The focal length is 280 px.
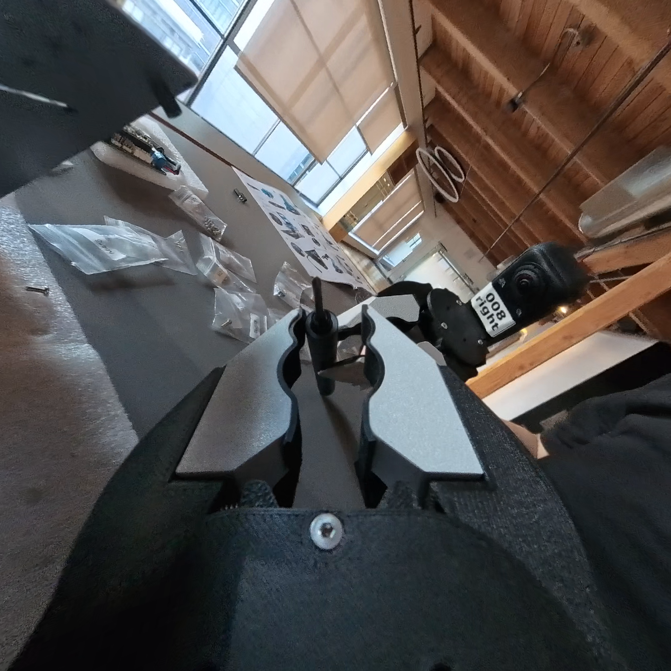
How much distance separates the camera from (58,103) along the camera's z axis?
0.088 meters

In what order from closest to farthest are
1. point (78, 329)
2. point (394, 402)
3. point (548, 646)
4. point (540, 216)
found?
point (548, 646), point (394, 402), point (78, 329), point (540, 216)

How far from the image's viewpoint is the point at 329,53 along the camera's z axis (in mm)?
3562

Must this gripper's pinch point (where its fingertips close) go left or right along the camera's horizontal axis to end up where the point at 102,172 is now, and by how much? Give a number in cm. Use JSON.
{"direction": "left", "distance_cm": 19.6}

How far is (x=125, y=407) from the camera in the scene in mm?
136

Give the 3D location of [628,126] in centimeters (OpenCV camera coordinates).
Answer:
(274.7, -195.7, 263.9)

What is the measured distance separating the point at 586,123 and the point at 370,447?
173.25 inches

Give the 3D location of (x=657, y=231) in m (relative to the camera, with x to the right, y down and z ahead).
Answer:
(2.911, -0.942, 2.542)

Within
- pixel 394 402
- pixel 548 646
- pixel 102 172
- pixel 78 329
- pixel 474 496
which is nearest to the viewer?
pixel 548 646

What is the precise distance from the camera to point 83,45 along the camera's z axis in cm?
7.2

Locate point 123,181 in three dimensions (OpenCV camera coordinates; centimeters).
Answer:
(-18.9, -13.8, 25.1)

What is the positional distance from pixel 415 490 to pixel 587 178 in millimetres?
4947

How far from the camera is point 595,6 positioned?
192.3 cm

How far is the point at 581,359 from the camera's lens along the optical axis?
3.713m

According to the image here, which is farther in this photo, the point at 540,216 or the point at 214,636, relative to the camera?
the point at 540,216

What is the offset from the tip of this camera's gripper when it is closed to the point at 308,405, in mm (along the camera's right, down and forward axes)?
(-24, 77, 96)

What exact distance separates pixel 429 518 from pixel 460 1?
4.987 m

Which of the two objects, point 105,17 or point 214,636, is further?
point 105,17

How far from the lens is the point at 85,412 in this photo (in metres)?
0.120

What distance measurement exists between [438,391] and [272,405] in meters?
0.049

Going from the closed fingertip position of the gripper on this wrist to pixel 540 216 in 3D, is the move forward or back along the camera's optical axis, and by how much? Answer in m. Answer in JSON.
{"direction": "forward", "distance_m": 4.452}

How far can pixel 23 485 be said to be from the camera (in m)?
0.094

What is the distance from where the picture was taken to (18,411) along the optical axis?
0.342ft

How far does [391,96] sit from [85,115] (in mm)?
6230

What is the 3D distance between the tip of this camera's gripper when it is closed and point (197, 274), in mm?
158

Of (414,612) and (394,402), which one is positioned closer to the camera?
(414,612)

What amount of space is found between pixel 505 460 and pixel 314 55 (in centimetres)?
488.5
